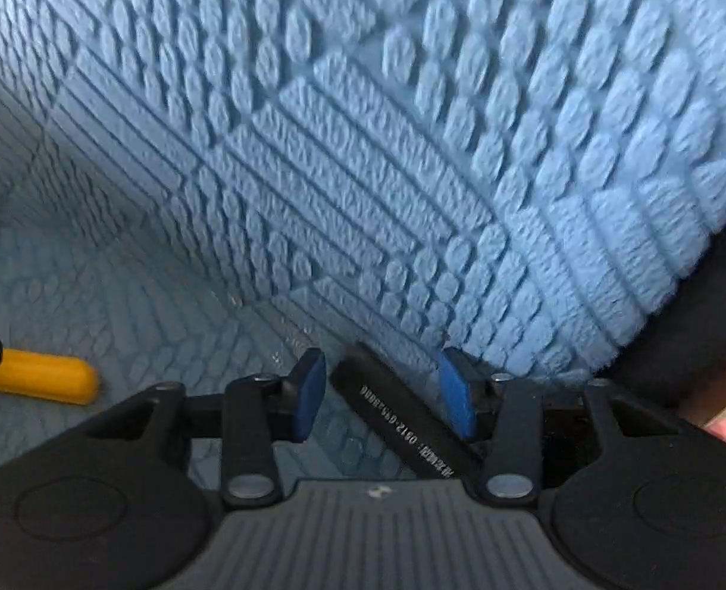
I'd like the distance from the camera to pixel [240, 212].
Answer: 151mm or so.
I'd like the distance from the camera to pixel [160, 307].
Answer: 203mm or so.
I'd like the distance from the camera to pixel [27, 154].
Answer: 162mm or so.
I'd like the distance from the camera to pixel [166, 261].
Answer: 191mm or so.
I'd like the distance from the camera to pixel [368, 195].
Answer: 125mm or so.
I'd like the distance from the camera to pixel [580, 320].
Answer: 123mm or so.
